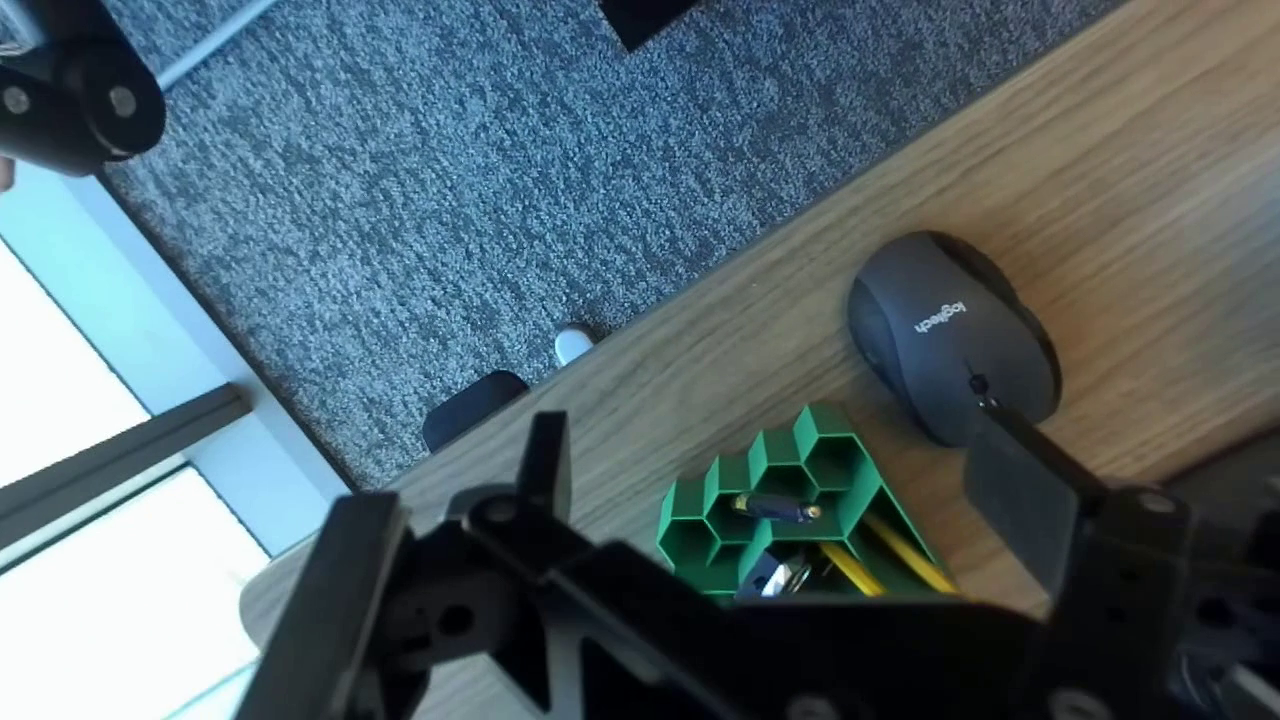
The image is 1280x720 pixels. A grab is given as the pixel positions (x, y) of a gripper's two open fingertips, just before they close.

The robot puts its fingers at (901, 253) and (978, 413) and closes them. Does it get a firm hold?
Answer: No

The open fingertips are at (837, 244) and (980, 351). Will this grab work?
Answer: No

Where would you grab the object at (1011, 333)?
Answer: [[861, 389], [1037, 289]]

